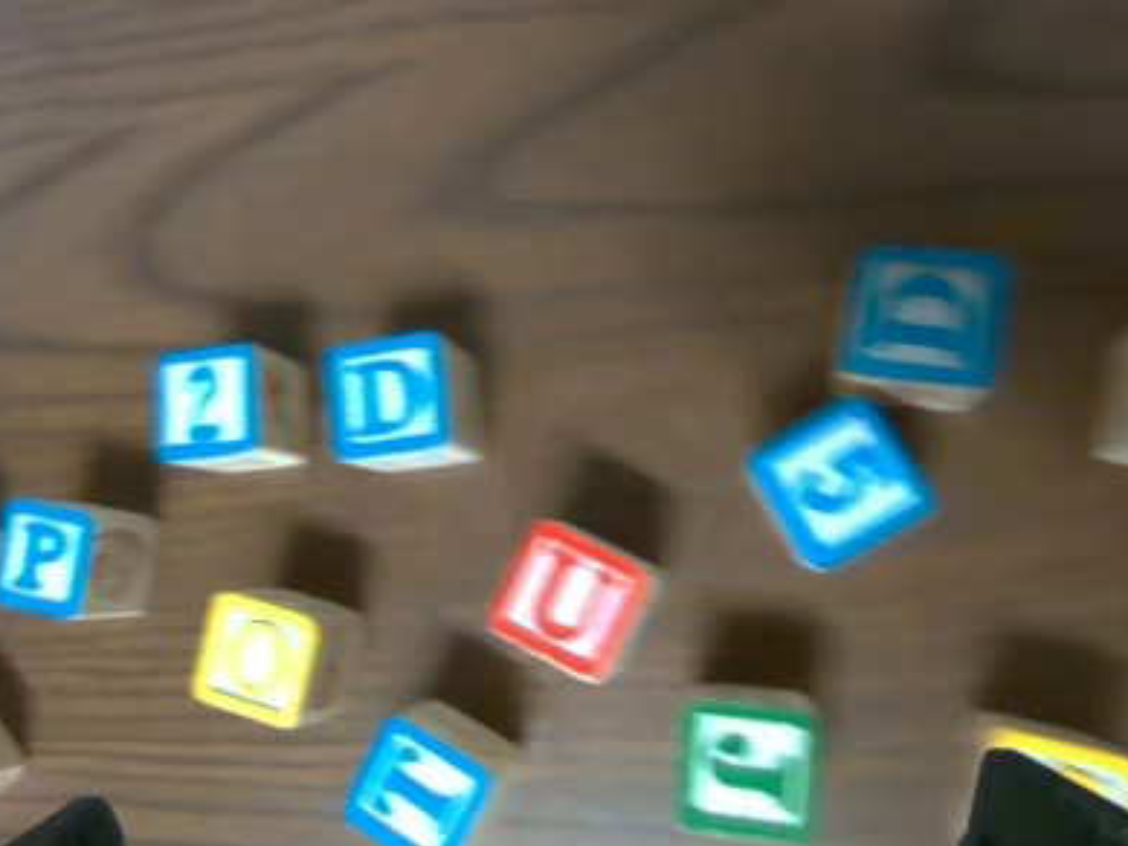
**A cursor meant for the blue-framed cube at (842,491) was placed on the yellow cube at (282,635) by mistake. Which direction, as seen in this photo, corrects it: right or left?**
Right

**If the blue-framed cube at (842,491) and the yellow cube at (282,635) were packed in a box in reverse order from how the photo shows them, which side would the blue-framed cube at (842,491) be on, right or left?**
Left

**If the photo were rotated 90 degrees clockwise, which would be further right: the blue cube at (398,378) or the yellow cube at (282,635)?**
The blue cube

